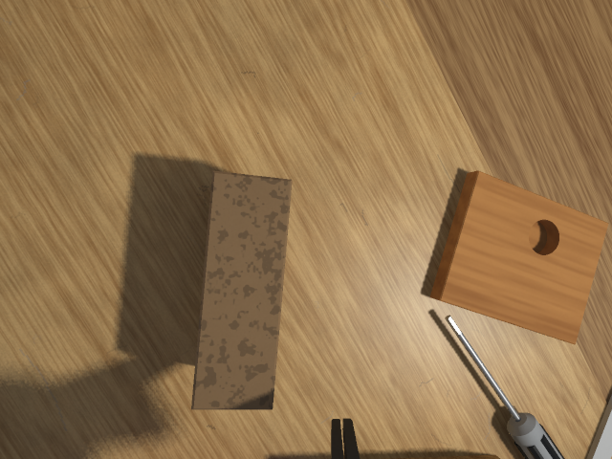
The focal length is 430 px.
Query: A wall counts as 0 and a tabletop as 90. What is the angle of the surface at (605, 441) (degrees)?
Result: 89 degrees
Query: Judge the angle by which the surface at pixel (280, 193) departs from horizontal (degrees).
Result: 0 degrees
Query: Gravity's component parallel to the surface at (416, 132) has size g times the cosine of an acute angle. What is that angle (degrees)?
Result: 90 degrees
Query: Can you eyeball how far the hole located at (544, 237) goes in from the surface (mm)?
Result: 8 mm
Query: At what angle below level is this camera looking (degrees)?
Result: 78 degrees
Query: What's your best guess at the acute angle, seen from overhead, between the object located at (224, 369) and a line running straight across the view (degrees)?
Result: 85 degrees
